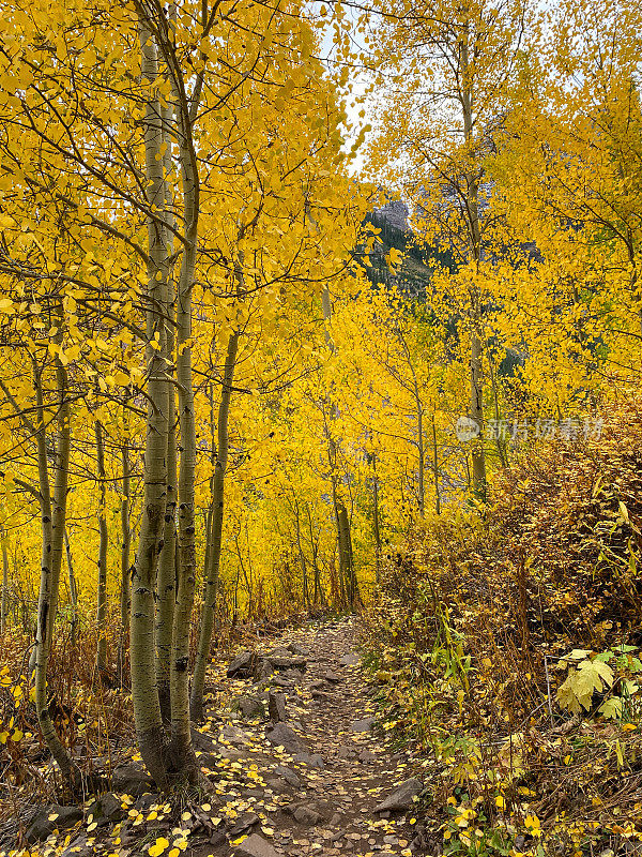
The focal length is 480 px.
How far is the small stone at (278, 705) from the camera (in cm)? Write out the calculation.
Endpoints: (276, 692), (277, 722)
Physical span ≈ 26.8 cm
Span in pixels = √((277 − 276)² + (722 − 692)²) = 30 px
Depth = focal length × physical span ÷ span in pixels = 480 × 26.8 ÷ 30 = 428.8 cm
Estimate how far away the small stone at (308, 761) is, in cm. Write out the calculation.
Endpoints: (293, 758), (323, 762)
Physical span ≈ 23.6 cm
Span in pixels = √((323 − 293)² + (762 − 758)²) = 30 px
Depth = focal length × physical span ÷ span in pixels = 480 × 23.6 ÷ 30 = 377.6 cm
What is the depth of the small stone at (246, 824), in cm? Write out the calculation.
Endpoints: (229, 834), (257, 815)
Physical span ≈ 18.7 cm
Span in pixels = √((257 − 229)² + (834 − 815)²) = 34 px
Depth = focal length × physical span ÷ span in pixels = 480 × 18.7 ÷ 34 = 264.0 cm
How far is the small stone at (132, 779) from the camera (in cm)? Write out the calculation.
Endpoints: (110, 781), (154, 781)
Physical span ≈ 26.1 cm
Span in pixels = 154 − 110 = 44 px
Depth = focal length × physical span ÷ span in pixels = 480 × 26.1 ÷ 44 = 284.7 cm
